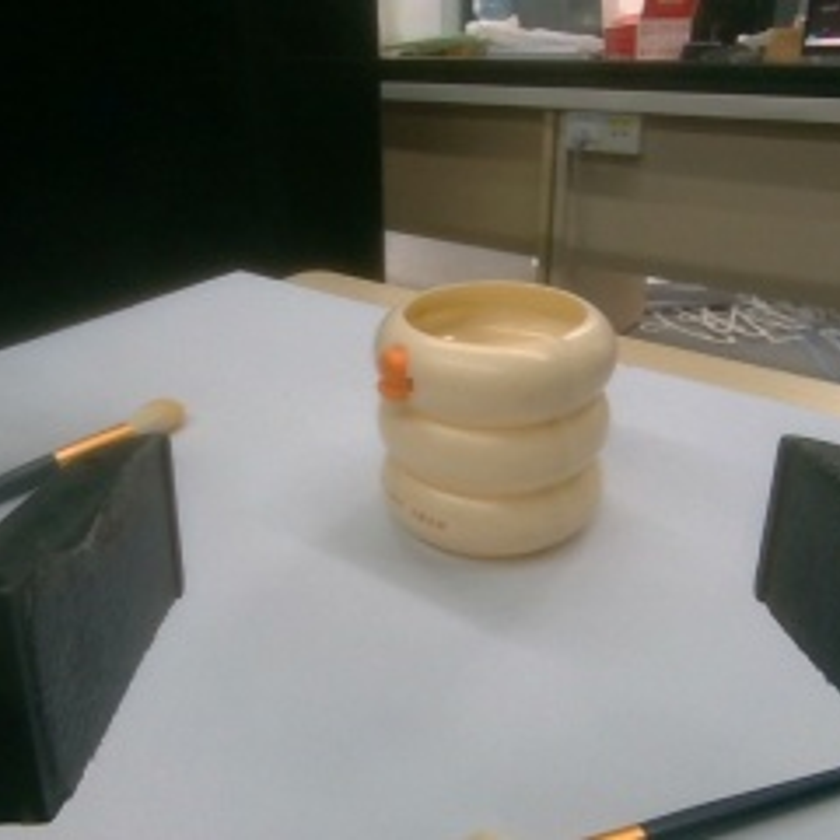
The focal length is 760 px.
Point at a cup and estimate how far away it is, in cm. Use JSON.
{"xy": [498, 421], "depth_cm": 29.9}
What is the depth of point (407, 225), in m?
2.103
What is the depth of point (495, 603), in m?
0.313
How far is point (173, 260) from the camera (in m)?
0.689
